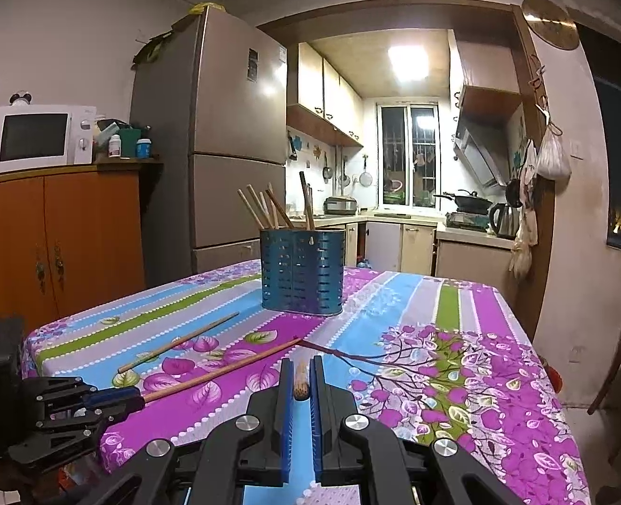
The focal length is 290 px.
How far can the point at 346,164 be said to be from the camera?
139.32 inches

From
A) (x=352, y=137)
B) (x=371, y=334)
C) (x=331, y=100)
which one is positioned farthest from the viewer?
(x=352, y=137)

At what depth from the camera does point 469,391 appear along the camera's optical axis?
24.3 centimetres

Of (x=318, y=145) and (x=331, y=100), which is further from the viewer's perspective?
(x=318, y=145)

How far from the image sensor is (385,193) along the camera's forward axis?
355.2 centimetres

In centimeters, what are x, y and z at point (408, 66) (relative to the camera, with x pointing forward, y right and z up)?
(228.6, 94.5, 182.7)

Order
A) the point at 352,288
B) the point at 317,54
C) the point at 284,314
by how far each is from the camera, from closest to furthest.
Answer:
the point at 284,314
the point at 352,288
the point at 317,54

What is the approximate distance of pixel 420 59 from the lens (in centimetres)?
209.7

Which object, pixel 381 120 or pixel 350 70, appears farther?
pixel 381 120

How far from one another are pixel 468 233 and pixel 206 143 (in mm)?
1403

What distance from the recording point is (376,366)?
307mm

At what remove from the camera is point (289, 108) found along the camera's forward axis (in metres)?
2.032

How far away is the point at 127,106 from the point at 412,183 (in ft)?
10.305

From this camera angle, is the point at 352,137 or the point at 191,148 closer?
the point at 191,148

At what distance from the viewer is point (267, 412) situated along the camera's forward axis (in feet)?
0.270

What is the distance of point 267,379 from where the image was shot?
0.282 m

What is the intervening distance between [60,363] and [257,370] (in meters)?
0.279

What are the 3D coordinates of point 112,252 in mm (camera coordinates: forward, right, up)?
(903, -732, 21)

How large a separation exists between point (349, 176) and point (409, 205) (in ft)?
2.728

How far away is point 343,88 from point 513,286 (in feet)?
8.064

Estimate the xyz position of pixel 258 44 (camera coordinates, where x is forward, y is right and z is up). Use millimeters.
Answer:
(1093, -227, 988)

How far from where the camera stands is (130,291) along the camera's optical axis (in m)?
0.980

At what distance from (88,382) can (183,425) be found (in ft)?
0.489
